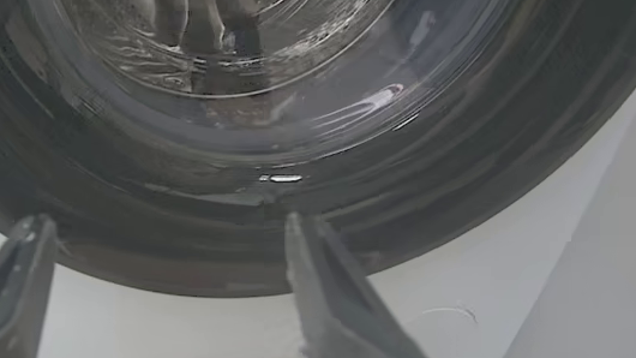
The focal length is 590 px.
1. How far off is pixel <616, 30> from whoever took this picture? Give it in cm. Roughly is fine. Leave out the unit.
41
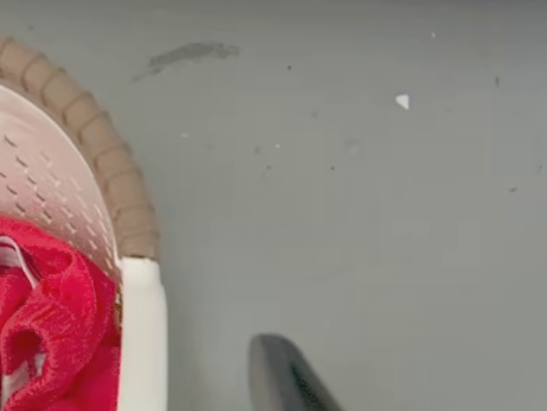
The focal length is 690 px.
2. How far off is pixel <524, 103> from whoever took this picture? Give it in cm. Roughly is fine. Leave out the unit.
36
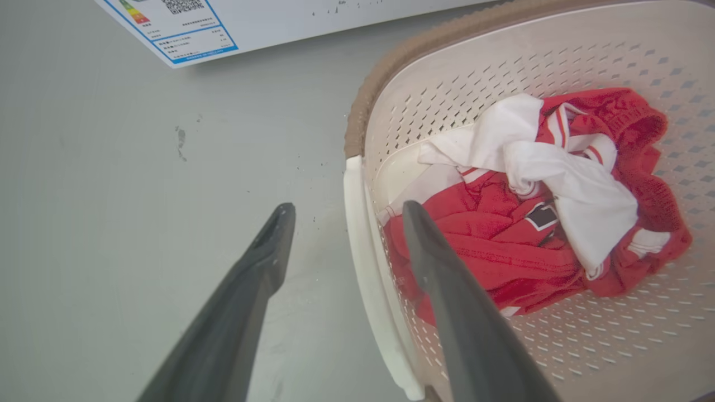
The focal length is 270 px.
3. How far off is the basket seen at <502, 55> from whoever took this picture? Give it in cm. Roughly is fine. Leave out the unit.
21
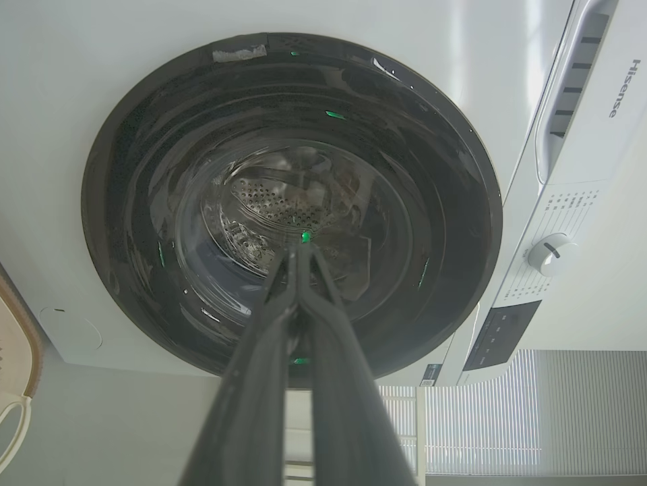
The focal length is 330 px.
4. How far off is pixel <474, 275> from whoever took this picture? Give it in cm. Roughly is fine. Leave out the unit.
42
